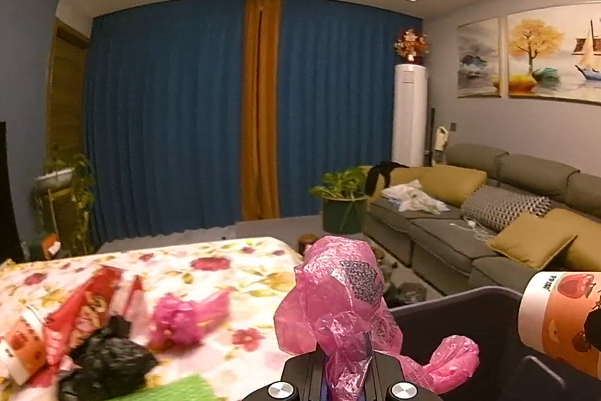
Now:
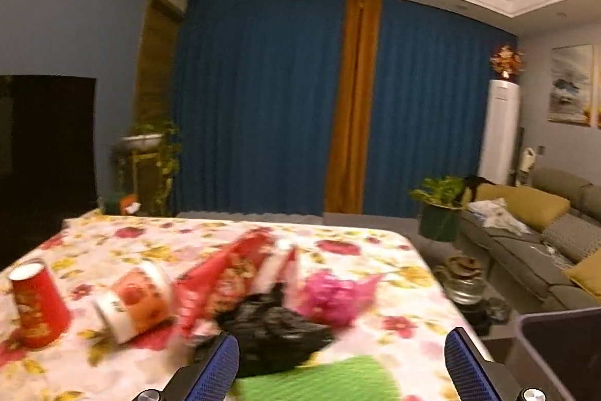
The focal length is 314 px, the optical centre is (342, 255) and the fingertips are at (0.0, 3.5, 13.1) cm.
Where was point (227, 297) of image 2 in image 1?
[85, 333]
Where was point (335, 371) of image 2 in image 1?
[165, 391]
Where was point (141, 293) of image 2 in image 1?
[24, 339]
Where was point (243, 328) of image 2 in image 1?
[89, 360]
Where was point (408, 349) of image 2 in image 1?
[251, 361]
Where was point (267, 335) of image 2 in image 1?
[101, 364]
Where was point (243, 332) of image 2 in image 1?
[89, 364]
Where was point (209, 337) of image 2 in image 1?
[71, 371]
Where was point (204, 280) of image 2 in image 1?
[65, 320]
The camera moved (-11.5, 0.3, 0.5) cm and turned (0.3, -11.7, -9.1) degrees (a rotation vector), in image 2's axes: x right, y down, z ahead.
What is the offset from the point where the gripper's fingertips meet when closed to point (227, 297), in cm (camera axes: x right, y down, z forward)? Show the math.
In image 1: (85, 333)
Lens distortion: too large to triangulate
Estimated depth ≈ 28.6 cm
Right of the camera ≈ -11.1 cm
Down from the camera ≈ 4.1 cm
Offset = (right, down, depth) − fingertips = (-11.1, 4.1, 28.6) − (0.0, 3.5, 13.1) = (-11.1, 0.6, 15.5) cm
Between the fingers? no
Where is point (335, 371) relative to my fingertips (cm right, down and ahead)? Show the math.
In image 1: (165, 391)
Lens distortion: too large to triangulate
Estimated depth ≈ 23.6 cm
Right of the camera ≈ -0.6 cm
Down from the camera ≈ 9.2 cm
Offset = (right, down, depth) − fingertips = (-0.6, 9.2, 23.6) − (0.0, 3.5, 13.1) = (-0.6, 5.7, 10.5) cm
Between the fingers? no
